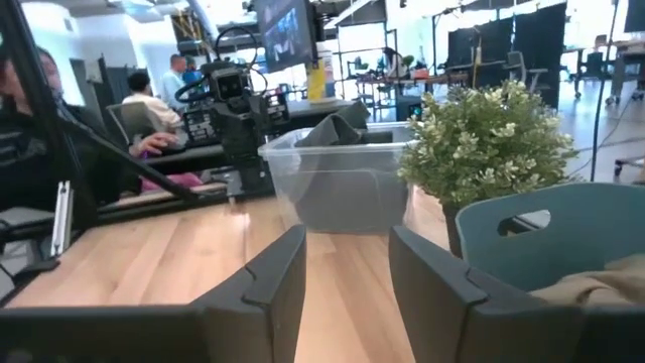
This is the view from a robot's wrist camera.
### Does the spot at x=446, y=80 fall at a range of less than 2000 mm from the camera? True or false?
False

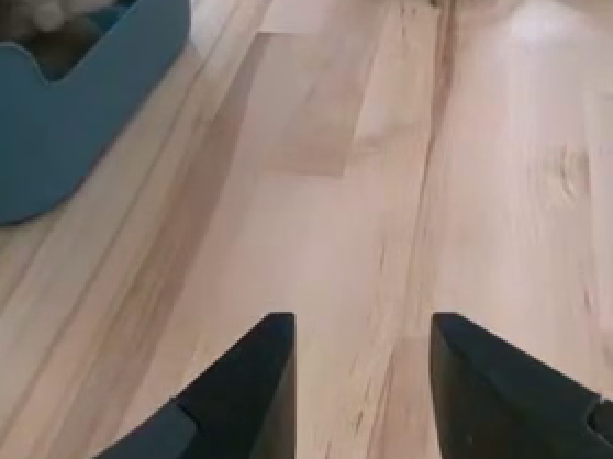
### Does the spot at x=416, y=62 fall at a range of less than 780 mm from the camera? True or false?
True

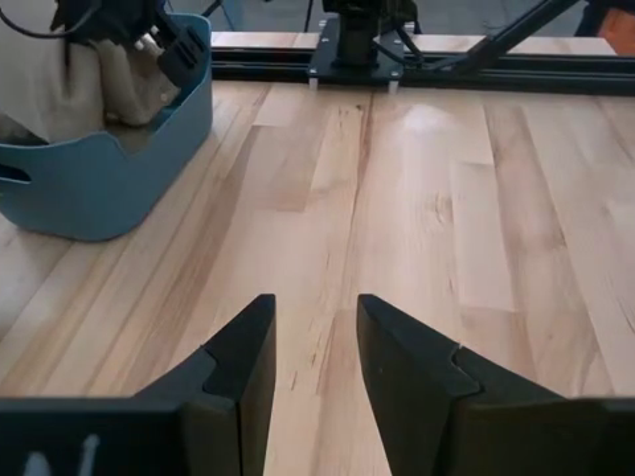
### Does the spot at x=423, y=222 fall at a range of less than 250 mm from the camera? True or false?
False

